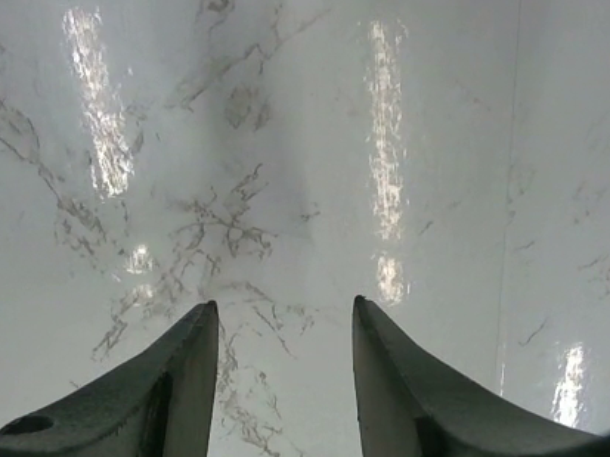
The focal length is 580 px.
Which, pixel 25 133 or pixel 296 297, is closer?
pixel 25 133

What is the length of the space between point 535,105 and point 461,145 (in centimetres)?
2.4

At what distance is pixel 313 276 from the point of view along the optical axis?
18.8 cm

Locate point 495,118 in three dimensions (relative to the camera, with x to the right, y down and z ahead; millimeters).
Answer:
(57, -33, 175)

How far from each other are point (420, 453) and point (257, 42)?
0.121m

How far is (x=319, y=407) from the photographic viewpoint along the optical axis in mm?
209

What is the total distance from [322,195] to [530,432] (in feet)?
0.377

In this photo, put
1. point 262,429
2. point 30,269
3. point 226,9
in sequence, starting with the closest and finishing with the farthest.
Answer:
point 226,9, point 30,269, point 262,429

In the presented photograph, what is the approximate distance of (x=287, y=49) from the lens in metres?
0.160

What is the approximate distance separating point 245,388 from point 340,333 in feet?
0.128

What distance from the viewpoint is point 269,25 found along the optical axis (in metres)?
0.158

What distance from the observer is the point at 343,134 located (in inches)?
6.75

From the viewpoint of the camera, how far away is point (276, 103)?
0.166 metres

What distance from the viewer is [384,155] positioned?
0.575ft

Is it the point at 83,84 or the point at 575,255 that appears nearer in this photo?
the point at 83,84

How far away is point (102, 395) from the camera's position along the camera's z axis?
8.6 centimetres

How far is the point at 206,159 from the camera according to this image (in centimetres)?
17.0

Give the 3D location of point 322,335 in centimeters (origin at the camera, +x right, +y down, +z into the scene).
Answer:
(0.6, 3.7, 19.7)

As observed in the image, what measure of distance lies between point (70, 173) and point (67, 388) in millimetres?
77

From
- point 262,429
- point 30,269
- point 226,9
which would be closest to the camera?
point 226,9

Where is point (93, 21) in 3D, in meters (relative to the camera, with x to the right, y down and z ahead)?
(-0.056, -0.055, 0.152)
